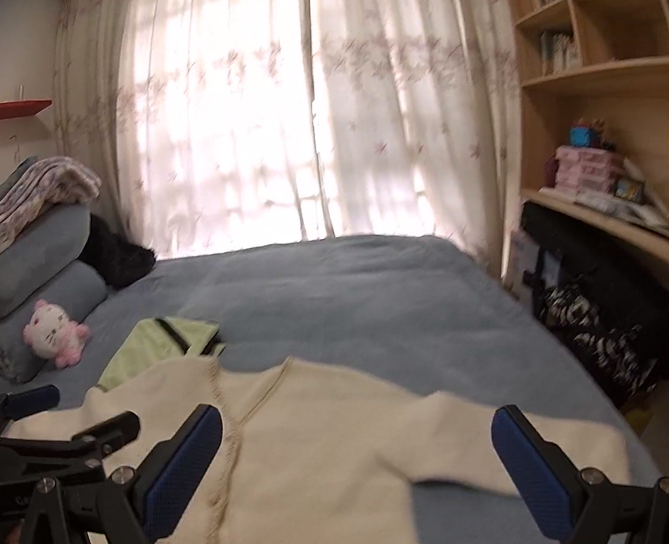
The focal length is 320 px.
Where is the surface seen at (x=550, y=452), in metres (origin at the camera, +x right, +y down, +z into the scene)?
(0.060, 0.048, 0.063)

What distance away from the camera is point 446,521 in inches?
11.89

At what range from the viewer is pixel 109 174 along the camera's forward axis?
1339 millimetres

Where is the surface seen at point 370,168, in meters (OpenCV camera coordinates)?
(0.156, -0.468, 1.388)

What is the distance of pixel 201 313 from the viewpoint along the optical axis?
916 millimetres

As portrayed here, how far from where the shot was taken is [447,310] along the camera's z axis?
0.810m

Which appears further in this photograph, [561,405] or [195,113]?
[195,113]

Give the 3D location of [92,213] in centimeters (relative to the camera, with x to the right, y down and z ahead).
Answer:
(-127.9, -35.4, 132.9)

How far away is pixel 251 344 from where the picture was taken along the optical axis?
755 millimetres

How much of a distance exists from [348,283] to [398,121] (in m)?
0.797

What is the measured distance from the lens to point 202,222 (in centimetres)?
149.4

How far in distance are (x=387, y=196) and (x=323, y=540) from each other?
4.434 feet

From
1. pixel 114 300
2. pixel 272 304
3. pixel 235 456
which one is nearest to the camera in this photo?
pixel 235 456

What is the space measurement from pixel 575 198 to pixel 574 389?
68.1 centimetres

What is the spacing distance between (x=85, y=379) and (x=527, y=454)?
0.968 meters

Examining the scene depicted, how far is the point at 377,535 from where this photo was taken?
0.973 ft

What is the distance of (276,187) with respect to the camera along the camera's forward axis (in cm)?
148.1

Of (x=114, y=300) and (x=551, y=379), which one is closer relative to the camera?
(x=551, y=379)

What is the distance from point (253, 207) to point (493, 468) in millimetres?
1445

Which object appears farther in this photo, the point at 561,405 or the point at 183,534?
the point at 561,405

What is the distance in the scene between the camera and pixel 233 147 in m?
1.389

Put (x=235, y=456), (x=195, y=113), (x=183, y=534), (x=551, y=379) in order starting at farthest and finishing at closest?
(x=195, y=113) → (x=551, y=379) → (x=235, y=456) → (x=183, y=534)

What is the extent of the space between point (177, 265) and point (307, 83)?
1000 mm
